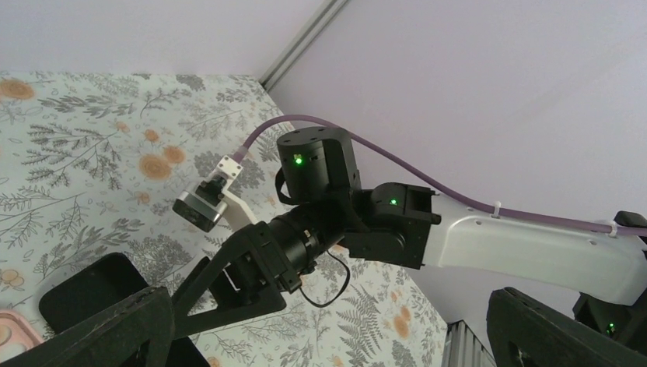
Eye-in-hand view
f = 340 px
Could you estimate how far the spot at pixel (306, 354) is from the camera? 432 mm.
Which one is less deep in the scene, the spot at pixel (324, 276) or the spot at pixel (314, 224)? The spot at pixel (314, 224).
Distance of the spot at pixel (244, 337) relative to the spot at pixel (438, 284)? 534 mm.
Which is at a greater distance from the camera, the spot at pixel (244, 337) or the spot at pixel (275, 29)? The spot at pixel (275, 29).
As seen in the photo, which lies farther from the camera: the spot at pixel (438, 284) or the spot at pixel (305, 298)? The spot at pixel (438, 284).
